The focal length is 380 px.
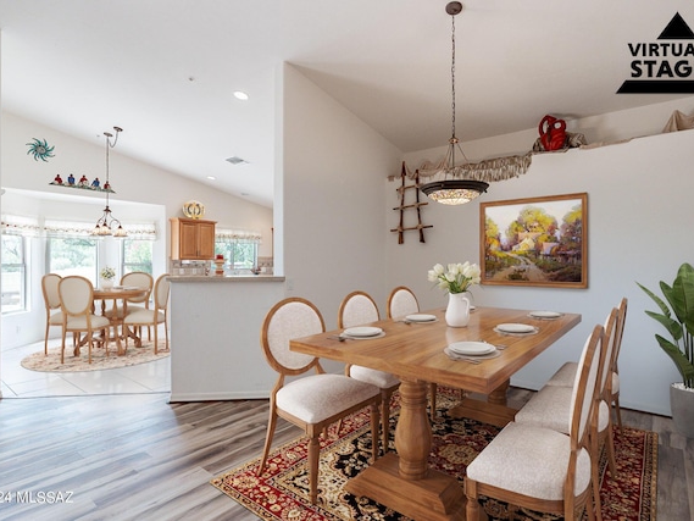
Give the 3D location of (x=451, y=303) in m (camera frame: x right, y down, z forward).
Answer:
(0.67, 0.27, 2.39)

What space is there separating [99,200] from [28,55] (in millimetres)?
3051

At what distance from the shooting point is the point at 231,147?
546 cm

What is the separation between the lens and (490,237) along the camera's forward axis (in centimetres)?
391

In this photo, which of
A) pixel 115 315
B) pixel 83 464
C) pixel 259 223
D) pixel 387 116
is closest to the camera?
pixel 83 464

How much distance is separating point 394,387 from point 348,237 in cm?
197

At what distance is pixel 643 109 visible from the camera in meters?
3.31

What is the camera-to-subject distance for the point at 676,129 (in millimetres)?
3001

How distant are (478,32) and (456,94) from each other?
0.82 meters

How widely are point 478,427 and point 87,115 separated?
5.83 m

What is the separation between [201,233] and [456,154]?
5151mm

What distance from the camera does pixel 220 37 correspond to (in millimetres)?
3032

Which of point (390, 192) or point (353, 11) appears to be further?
point (390, 192)

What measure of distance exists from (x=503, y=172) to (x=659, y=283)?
5.46ft

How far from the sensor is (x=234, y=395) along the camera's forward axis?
331 cm

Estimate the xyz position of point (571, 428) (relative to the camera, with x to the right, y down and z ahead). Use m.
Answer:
(0.77, 0.58, 1.28)

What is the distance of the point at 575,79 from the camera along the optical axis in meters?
3.03

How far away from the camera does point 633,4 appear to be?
2.25 metres

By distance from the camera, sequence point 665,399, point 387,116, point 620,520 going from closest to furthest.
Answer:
1. point 620,520
2. point 665,399
3. point 387,116

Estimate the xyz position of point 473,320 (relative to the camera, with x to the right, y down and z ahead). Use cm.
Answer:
(91, 43, 266)

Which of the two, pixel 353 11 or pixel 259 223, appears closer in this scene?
pixel 353 11

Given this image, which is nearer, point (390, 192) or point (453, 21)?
point (453, 21)

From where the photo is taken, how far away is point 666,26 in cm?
241
